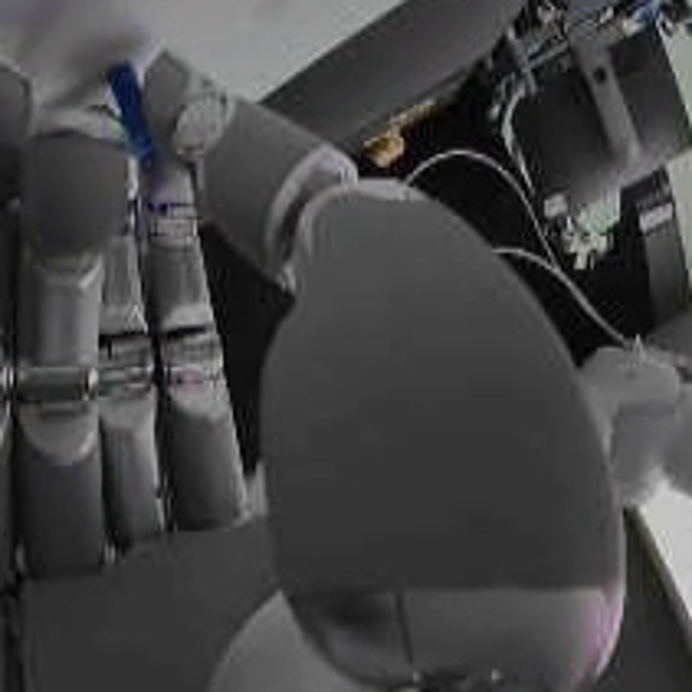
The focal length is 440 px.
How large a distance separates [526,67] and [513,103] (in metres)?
0.10

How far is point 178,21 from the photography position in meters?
0.10

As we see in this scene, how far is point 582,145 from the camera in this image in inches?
42.42

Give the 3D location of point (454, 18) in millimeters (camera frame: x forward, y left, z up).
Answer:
(287, -89, 188)

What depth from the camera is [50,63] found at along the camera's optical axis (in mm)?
79

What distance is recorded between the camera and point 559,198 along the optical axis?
1.20m

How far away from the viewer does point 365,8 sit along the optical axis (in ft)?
0.57

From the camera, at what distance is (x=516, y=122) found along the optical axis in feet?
3.77

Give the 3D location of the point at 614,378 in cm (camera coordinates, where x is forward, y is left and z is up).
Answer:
(40.7, -26.8, -3.2)

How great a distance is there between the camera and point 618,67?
967mm

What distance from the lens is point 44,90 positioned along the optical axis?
0.282 ft

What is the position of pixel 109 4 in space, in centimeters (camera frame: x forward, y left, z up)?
(7.5, 5.0, 6.1)

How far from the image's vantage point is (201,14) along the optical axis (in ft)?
0.33
